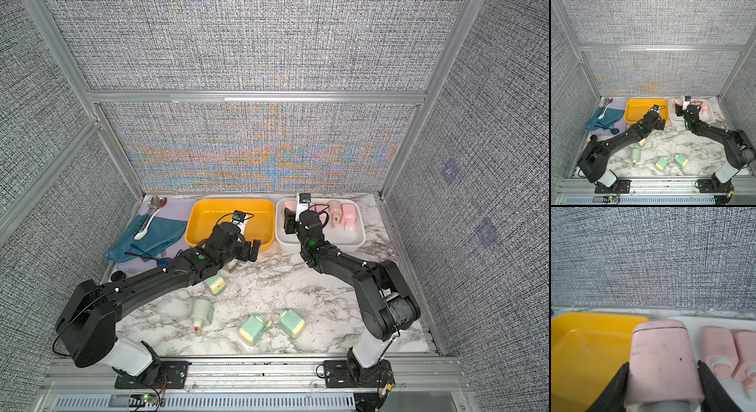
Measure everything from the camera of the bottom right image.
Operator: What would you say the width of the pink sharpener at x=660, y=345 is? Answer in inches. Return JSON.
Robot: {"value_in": 1.8}
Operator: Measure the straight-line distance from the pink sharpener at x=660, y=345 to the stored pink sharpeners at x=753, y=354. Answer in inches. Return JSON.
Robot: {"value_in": 8.0}
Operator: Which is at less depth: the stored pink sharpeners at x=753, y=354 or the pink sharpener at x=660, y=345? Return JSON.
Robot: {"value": "pink sharpener"}
